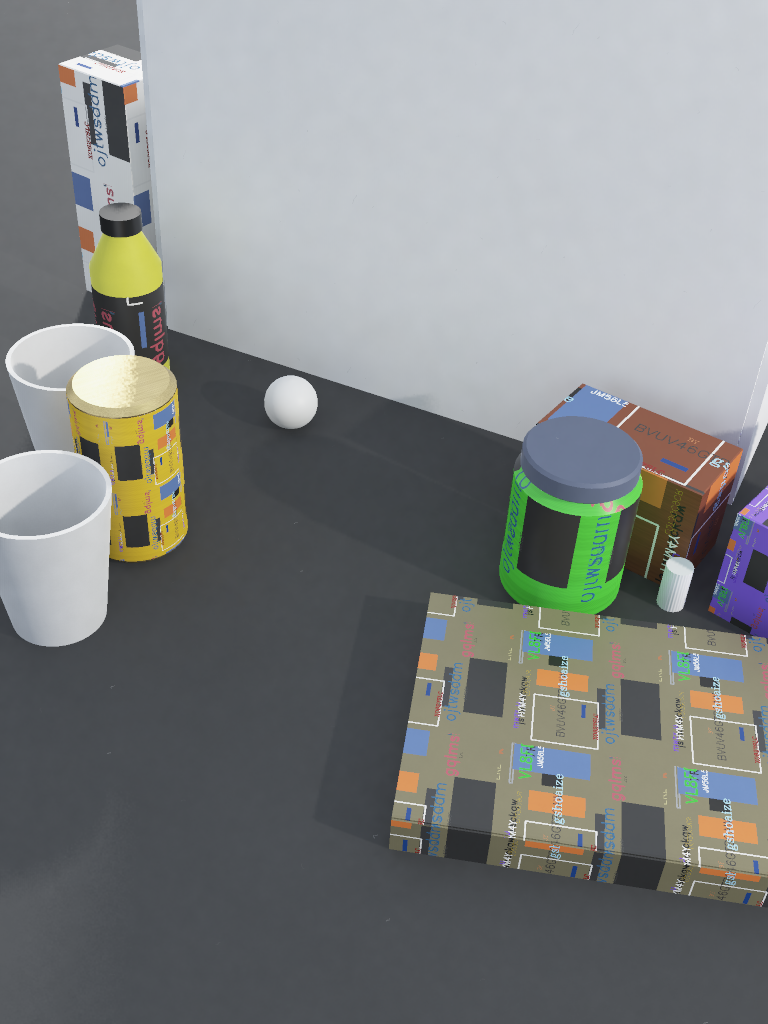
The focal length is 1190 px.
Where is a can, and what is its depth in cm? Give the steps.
Pixel: (133, 450)
Opposite edges: (118, 355), (137, 562)
Apparent span = √((137 − 118)² + (562 − 355)²) = 208 px
True span ≈ 13.3 cm
Depth = focal length × true span ÷ apparent span = 1190 × 13.3 ÷ 208 = 76.1 cm
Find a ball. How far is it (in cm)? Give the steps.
Pixel: (290, 402)
Opposite edges: (282, 377), (299, 427)
Apparent span = √((299 − 282)² + (427 − 377)²) = 53 px
True span ≈ 3.9 cm
Depth = focal length × true span ÷ apparent span = 1190 × 3.9 ÷ 53 = 87.6 cm
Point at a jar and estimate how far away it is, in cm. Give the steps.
Pixel: (571, 514)
Opposite edges: (558, 609), (586, 417)
Apparent span = √((586 − 558)² + (609 − 417)²) = 194 px
True span ≈ 12.0 cm
Depth = focal length × true span ÷ apparent span = 1190 × 12.0 ÷ 194 = 73.6 cm
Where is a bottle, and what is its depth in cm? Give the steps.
Pixel: (129, 282)
Opposite edges: (92, 290), (162, 284)
Apparent span = √((162 − 92)² + (290 − 284)²) = 70 px
True span ≈ 5.2 cm
Depth = focal length × true span ÷ apparent span = 1190 × 5.2 ÷ 70 = 88.4 cm
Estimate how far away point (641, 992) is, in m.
0.562
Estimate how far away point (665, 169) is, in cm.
73.3
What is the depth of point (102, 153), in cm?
94.1
